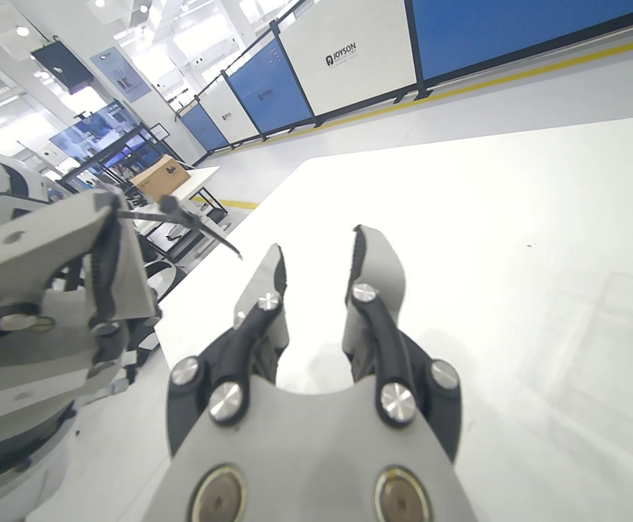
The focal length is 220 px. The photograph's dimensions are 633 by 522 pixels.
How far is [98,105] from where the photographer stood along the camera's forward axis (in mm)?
3355

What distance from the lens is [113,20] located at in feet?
10.766

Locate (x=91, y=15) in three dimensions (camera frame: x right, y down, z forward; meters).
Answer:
(-3.408, -3.240, 3.033)

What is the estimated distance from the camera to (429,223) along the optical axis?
0.302 metres

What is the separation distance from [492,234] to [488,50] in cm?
225.7

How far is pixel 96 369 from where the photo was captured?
11.3 centimetres

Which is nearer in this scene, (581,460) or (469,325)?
(581,460)

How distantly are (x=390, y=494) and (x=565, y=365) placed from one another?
0.660 feet

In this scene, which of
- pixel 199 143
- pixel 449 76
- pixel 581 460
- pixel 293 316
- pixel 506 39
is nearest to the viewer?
pixel 581 460

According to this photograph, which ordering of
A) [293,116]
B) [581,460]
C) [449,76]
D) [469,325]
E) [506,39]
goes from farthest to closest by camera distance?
[293,116]
[449,76]
[506,39]
[469,325]
[581,460]

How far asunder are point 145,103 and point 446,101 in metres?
4.617

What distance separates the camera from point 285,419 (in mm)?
57

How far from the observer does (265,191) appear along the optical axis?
2.330 m

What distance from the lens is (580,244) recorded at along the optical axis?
0.206 metres

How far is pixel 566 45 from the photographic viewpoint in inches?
57.82

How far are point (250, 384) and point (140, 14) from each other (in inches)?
242.35

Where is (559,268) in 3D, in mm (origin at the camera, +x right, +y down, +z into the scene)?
(208, 22, 202)

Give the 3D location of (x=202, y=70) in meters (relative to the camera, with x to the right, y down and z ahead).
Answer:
(-2.496, -3.302, 4.190)

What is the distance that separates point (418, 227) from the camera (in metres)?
0.305

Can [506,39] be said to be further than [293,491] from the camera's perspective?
Yes

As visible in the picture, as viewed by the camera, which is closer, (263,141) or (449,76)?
(449,76)

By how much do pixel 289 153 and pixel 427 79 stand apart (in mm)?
1614

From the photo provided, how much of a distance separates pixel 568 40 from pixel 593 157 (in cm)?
214.2
